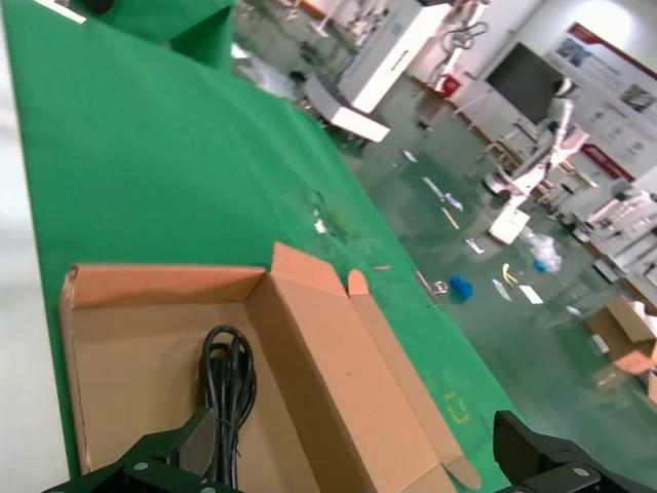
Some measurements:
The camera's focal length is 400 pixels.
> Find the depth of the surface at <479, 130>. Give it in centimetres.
734.9 cm
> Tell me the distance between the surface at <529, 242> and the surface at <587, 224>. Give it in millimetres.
2480 mm
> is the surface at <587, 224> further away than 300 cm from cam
Yes
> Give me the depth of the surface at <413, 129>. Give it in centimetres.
507.6 cm
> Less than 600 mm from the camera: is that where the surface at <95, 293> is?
Yes
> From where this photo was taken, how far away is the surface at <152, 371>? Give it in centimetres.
32.6 cm
